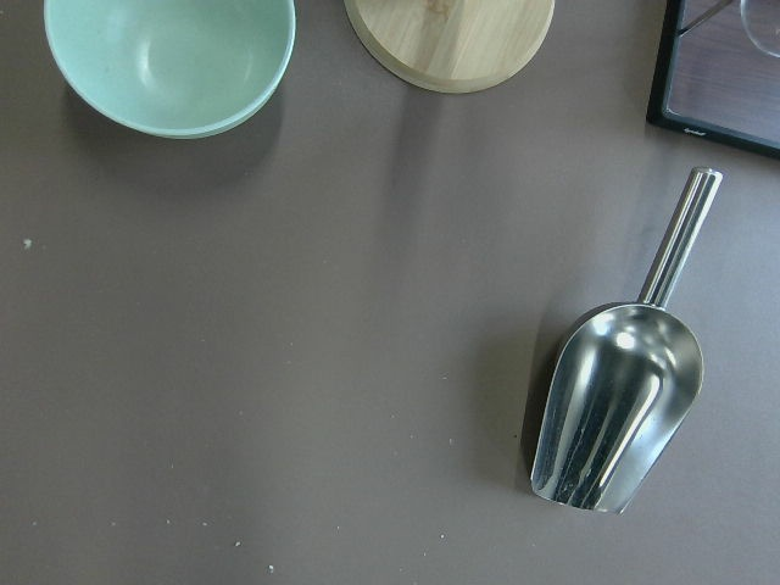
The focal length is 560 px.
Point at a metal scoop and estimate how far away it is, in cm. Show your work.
Pixel: (627, 378)
Edge pixels: (595, 312), (700, 380)
Size in pixels = √((700 - 595)² + (380 - 312)²) = 125 px
Actual size ≈ 8.3 cm
Depth = focal length × actual size / size in pixels = 560 × 8.3 / 125 = 37.2 cm
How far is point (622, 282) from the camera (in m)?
0.405
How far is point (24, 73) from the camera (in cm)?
35.4
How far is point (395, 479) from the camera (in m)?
0.377
